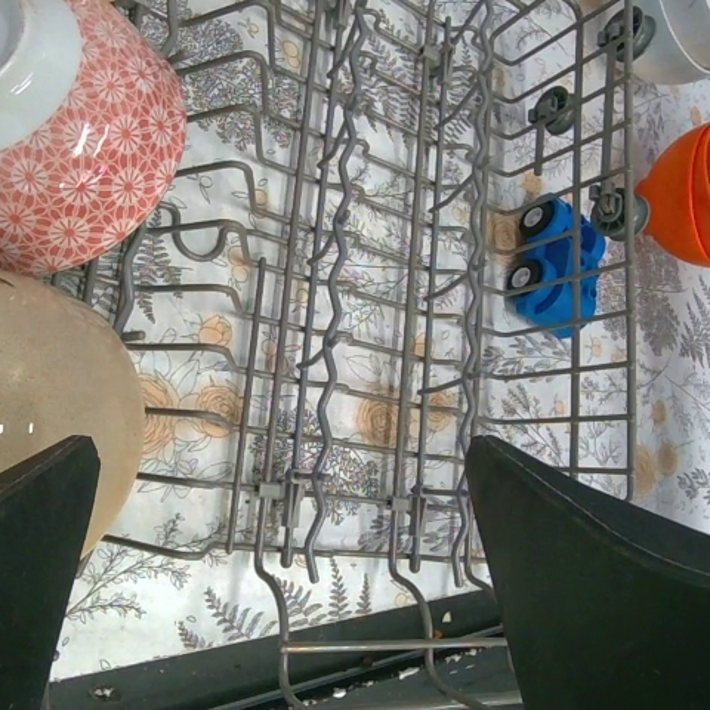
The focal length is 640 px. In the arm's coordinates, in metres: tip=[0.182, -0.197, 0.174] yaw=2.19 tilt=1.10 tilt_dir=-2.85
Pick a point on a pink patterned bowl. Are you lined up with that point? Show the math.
Pink patterned bowl: pixel (31, 111)
Where the gripper would land if lowered straight down: (97, 443)
Offset right in the image ≈ -0.050 m
Offset up in the image ≈ 0.103 m
Image right, in the arm's axes = (cos(yaw), sin(yaw)) = (cos(2.19), sin(2.19)) = (-0.580, 0.814)
Image up, in the arm's axes = (-sin(yaw), cos(yaw)) = (-0.814, -0.580)
Move = offset right × image right + offset up × image up = -0.050 × (-0.580, 0.814) + 0.103 × (-0.814, -0.580) = (-0.055, -0.100) m
New position = tip + move = (0.182, -0.197) + (-0.055, -0.100) = (0.127, -0.297) m
Distance to move = √((-0.055)² + (-0.100)²) = 0.114 m
Lined up (within 0.02 m)? 0.114 ≥ 0.02, so no
